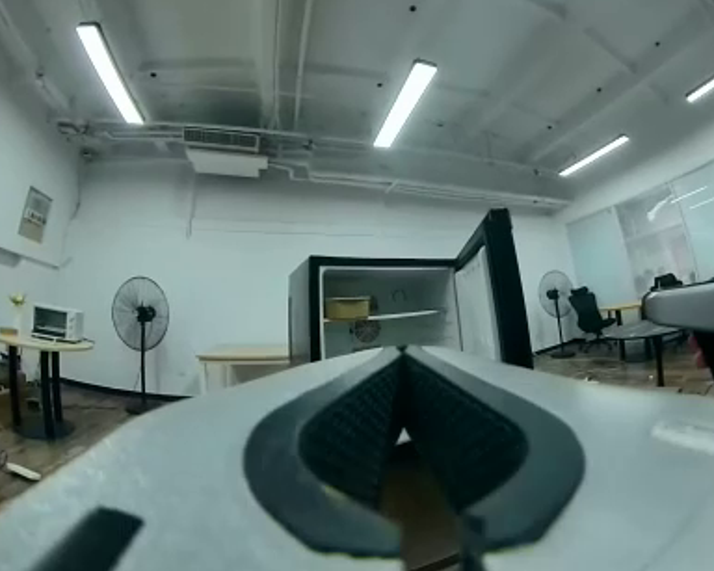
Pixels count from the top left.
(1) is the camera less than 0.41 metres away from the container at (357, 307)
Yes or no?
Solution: no
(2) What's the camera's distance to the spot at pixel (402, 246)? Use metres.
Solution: 3.958 metres
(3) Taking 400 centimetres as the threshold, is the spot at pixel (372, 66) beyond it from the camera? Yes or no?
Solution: no
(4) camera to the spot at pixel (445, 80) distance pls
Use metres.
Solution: 2.541 metres
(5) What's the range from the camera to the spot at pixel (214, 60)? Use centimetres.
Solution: 202.6 centimetres
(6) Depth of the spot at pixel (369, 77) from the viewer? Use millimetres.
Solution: 2508 millimetres
